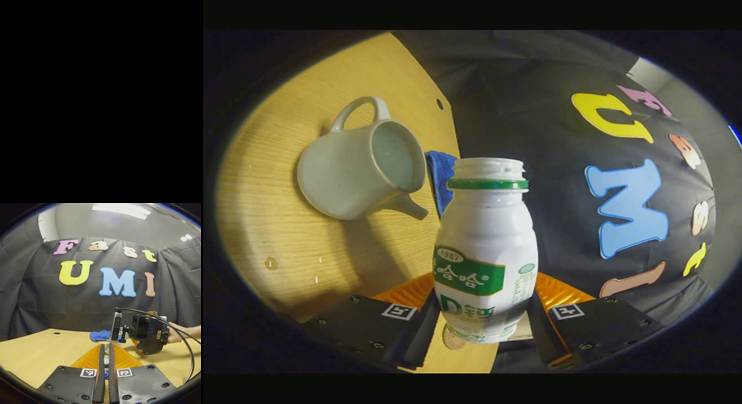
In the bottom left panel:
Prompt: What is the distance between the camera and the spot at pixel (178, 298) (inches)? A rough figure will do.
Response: 30 inches.

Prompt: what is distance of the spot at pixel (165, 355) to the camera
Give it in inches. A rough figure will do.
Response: 10 inches.

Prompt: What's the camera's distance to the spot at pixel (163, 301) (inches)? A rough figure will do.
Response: 34 inches.

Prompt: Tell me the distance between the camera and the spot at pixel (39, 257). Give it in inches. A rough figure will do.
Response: 30 inches.

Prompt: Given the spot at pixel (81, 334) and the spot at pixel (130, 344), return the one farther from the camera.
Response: The spot at pixel (81, 334).

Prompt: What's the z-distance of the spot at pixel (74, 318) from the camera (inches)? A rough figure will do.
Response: 31 inches.

